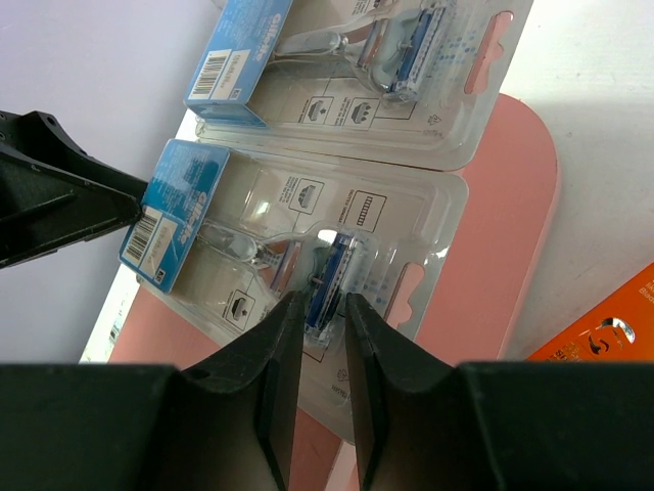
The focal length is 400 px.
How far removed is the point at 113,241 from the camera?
2.363 ft

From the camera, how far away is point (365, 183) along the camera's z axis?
171 mm

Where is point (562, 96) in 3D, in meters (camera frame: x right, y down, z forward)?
(0.196, -0.121, 0.328)

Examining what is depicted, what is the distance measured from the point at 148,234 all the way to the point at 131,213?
2.4cm

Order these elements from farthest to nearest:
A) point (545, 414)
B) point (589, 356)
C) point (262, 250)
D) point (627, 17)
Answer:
point (627, 17) > point (589, 356) > point (262, 250) > point (545, 414)

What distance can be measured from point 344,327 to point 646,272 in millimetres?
208

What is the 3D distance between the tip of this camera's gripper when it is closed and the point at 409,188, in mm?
55

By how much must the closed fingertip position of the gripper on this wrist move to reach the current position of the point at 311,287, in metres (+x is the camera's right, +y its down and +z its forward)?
(-0.003, -0.001, 0.011)

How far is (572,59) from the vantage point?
331 millimetres

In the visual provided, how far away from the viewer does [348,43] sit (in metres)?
0.18

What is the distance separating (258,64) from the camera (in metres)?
0.21

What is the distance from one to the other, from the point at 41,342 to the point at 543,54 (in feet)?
2.69

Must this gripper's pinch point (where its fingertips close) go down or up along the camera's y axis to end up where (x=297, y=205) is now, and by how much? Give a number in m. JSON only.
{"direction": "up", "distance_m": 0.037}

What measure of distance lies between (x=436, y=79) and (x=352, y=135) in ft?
0.14

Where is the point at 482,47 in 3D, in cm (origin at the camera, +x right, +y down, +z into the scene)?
(6.3, -7.8, 15.8)

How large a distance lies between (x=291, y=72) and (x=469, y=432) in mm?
219

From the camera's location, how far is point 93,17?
60.9cm

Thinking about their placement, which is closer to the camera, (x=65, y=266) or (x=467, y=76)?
(x=467, y=76)

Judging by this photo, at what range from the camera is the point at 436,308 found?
30.8 centimetres

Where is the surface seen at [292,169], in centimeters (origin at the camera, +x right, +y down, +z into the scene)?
(-1.6, -3.8, 20.3)

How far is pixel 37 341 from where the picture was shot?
0.67m

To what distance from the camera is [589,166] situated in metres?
0.30

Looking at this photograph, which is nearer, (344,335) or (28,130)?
(344,335)

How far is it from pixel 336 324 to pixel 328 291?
13mm

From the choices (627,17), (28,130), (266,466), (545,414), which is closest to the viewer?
(545,414)

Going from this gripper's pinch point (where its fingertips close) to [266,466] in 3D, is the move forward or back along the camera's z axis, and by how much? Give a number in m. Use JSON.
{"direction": "back", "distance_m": 0.076}

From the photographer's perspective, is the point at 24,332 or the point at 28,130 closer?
the point at 28,130
